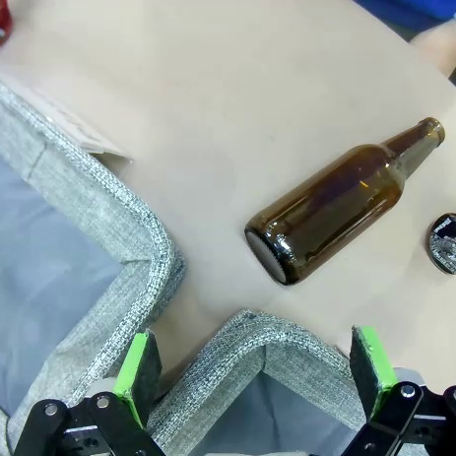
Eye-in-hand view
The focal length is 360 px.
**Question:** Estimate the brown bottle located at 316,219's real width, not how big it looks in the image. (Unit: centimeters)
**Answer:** I'd estimate 4.9 cm.

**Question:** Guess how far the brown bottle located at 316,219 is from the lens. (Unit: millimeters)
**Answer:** The camera is 221 mm from the brown bottle located at 316,219.

